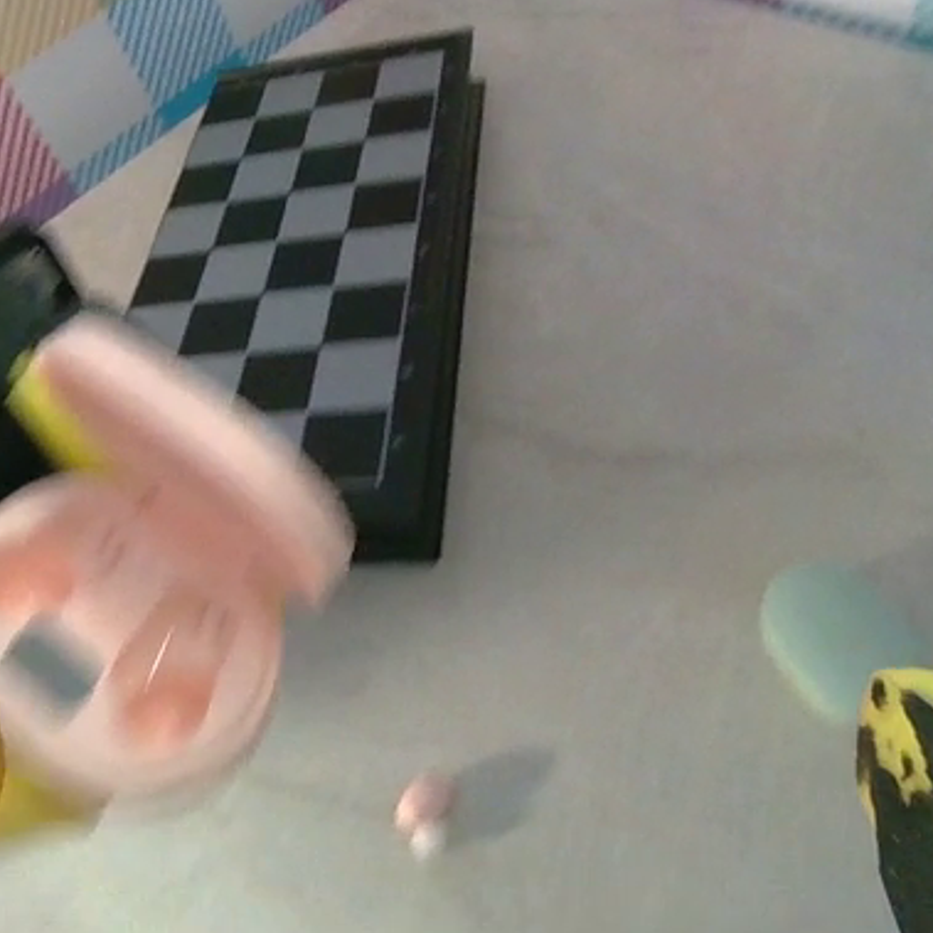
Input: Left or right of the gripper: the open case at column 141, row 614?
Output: left
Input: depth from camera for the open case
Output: 0.147 m
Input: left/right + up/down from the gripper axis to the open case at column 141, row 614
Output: 0.043 m left, 0.028 m down
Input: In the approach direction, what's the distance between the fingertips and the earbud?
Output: 0.173 m
